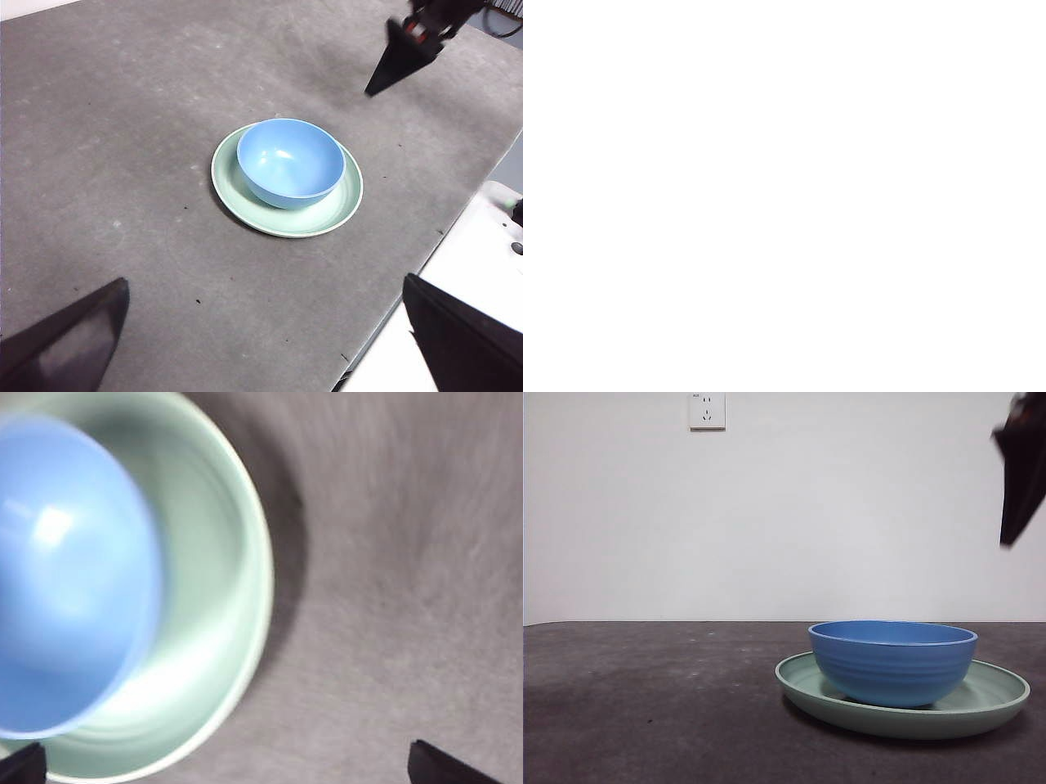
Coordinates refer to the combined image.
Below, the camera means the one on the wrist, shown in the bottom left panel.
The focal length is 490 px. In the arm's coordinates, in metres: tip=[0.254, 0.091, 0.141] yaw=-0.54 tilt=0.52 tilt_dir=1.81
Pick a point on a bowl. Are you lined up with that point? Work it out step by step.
Bowl: pixel (22, 581)
Where the gripper would land: (320, 699)
Gap right in the image: about -0.162 m
Gap up in the image: about 0.058 m
Image right, in the arm's axes = (cos(yaw), sin(yaw)) = (cos(-0.54), sin(-0.54)) = (0.858, -0.514)
Image up, in the arm's axes = (-sin(yaw), cos(yaw)) = (0.514, 0.858)
Move = gap right * image right + gap up * image up = -0.162 * (0.858, -0.514) + 0.058 * (0.514, 0.858) = (-0.109, 0.133) m
New position = tip + move = (0.254, 0.091) + (-0.109, 0.133) = (0.145, 0.224) m
Distance to move = sqrt((-0.109)^2 + 0.133^2) = 0.172 m
Lined up (within 0.02 m)? 0.172 >= 0.02, so no
